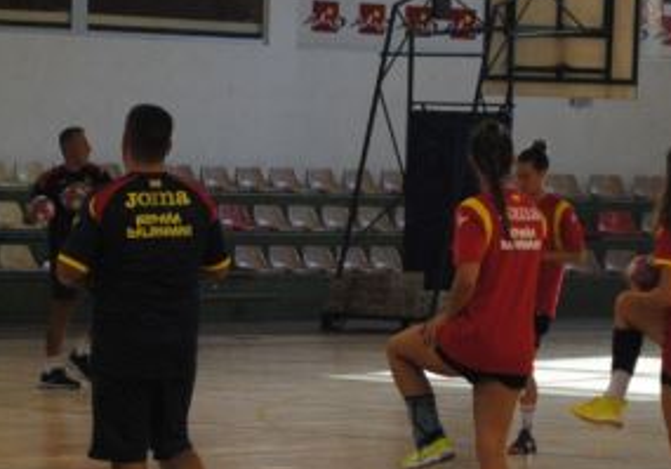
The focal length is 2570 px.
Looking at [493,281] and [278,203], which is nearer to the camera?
[493,281]

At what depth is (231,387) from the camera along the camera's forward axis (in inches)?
824

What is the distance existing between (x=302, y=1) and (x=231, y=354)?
7.57 metres

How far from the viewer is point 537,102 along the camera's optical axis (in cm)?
3314

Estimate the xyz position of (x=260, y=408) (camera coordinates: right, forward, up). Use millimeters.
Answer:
(-556, 18966, -1287)

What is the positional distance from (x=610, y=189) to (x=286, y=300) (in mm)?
5023

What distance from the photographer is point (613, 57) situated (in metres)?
26.0

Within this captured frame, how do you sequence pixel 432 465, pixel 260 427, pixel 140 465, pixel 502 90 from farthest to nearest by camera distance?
pixel 502 90
pixel 260 427
pixel 432 465
pixel 140 465

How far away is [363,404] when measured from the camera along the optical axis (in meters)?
19.5

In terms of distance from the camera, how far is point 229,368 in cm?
2318

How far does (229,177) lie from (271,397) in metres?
10.7

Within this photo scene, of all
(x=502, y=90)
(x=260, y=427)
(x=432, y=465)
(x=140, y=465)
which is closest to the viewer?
(x=140, y=465)

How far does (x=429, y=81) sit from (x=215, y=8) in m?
3.10

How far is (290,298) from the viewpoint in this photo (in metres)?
30.6

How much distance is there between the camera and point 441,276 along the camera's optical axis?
79.0 ft

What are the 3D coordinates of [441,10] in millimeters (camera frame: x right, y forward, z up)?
(1192, 28914, 2517)

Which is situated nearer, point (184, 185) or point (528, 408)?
point (184, 185)

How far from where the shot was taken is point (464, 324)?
10.4m

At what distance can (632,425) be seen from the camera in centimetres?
1839

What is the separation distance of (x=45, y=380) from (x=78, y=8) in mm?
10184

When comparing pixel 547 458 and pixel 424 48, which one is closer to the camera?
pixel 547 458

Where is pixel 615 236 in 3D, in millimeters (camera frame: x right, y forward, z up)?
(3545, 32522, -30)

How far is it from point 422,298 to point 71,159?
961cm
